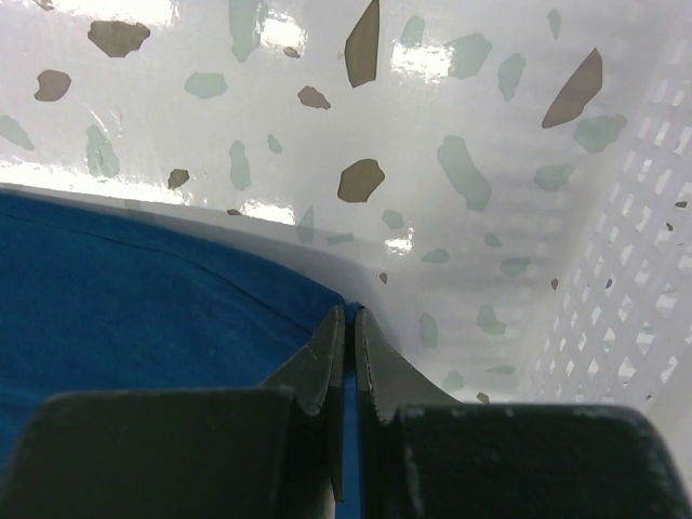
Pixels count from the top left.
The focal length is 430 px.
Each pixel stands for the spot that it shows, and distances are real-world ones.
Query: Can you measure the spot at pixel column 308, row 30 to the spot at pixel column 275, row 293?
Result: Close to 3.8 in.
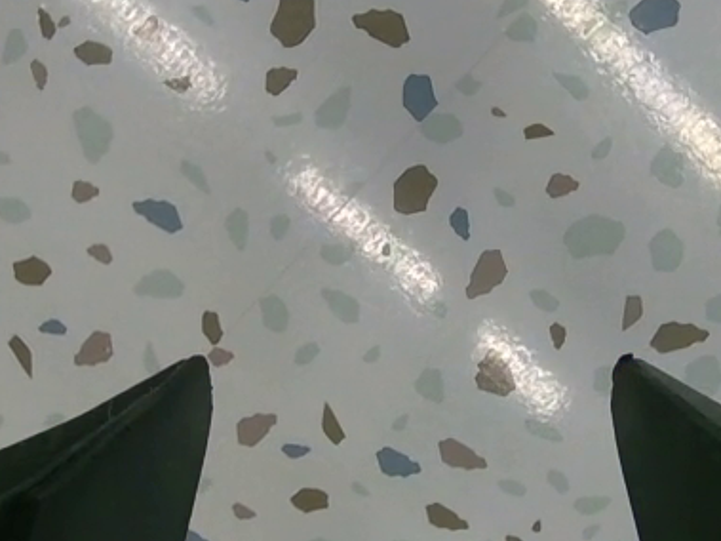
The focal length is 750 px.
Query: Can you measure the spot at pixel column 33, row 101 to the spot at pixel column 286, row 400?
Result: Close to 5.8 in.
